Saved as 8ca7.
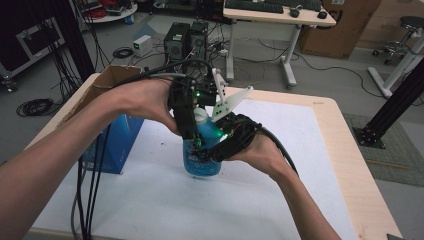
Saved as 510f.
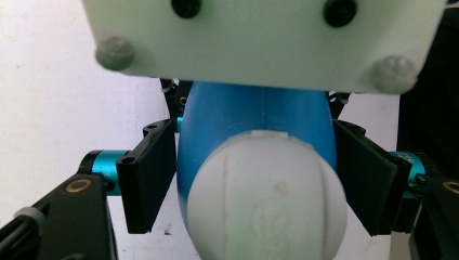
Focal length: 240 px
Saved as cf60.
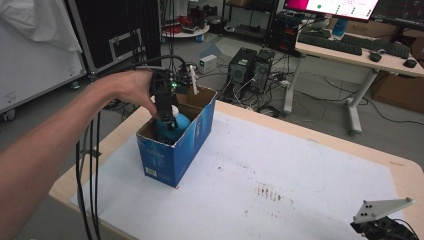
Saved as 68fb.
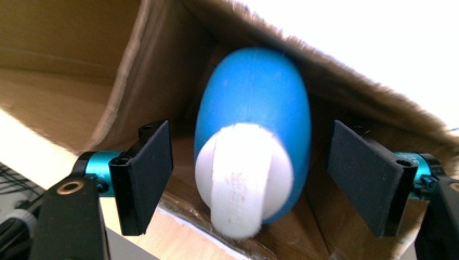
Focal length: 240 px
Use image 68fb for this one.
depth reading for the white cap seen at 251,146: 0.092 m
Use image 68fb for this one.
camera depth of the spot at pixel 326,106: 0.261 m
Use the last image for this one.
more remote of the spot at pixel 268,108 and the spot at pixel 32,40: The spot at pixel 32,40
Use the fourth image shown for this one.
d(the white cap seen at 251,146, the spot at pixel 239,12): 0.072 m
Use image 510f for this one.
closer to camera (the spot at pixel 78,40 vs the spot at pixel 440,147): The spot at pixel 78,40
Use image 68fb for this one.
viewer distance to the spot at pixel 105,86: 0.242 m
